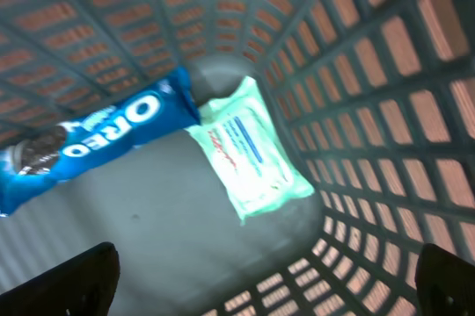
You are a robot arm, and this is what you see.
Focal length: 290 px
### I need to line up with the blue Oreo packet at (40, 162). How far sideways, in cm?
18.9 to the left

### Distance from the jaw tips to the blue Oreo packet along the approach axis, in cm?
14.3

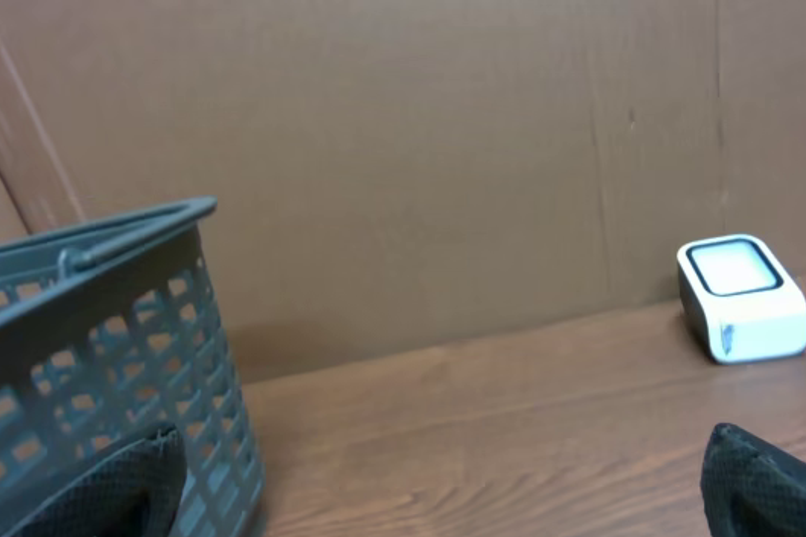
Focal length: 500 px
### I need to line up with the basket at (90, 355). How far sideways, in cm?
18.2 to the left

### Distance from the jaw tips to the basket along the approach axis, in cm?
14.0

